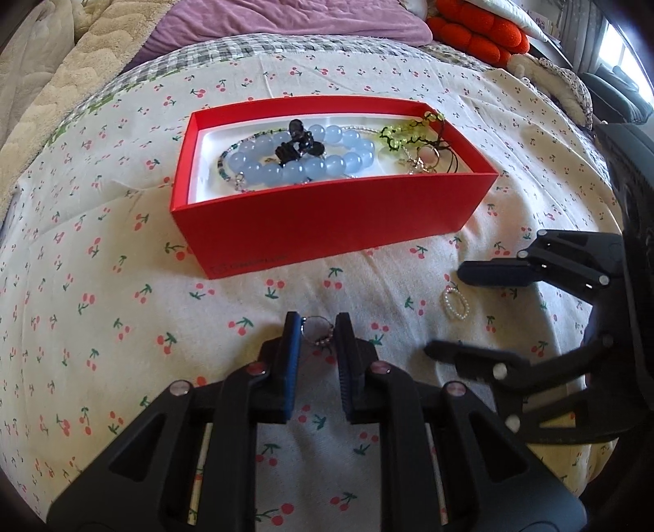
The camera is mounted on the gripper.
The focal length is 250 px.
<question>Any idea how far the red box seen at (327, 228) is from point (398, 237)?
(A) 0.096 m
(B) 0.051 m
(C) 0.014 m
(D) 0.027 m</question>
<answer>(B)</answer>
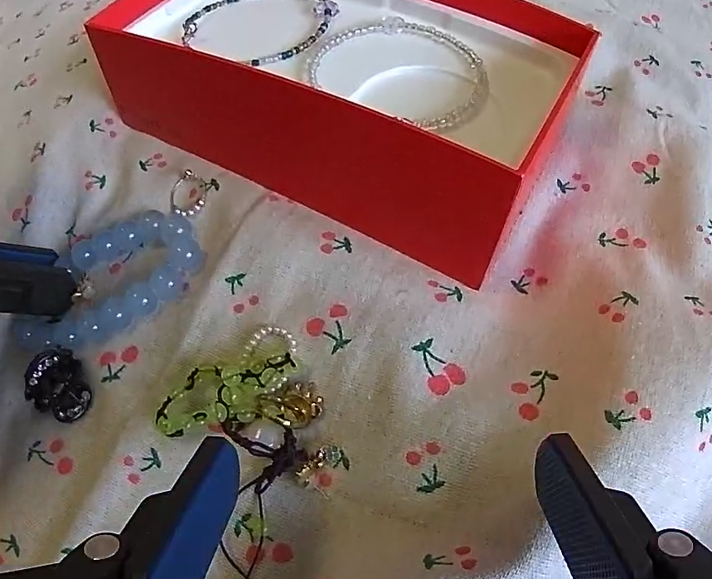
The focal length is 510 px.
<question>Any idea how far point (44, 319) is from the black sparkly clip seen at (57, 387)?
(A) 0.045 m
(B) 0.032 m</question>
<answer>(B)</answer>
